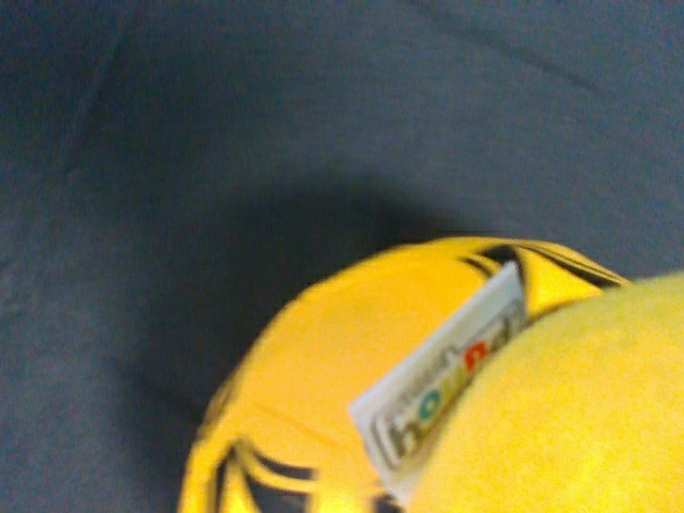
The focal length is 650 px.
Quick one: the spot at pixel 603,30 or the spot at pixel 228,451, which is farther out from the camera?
The spot at pixel 603,30
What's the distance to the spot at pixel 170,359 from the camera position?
26.6 cm
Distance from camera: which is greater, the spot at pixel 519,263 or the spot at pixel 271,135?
The spot at pixel 271,135
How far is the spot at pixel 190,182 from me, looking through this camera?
26.5 cm
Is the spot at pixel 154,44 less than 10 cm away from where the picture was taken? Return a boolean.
False
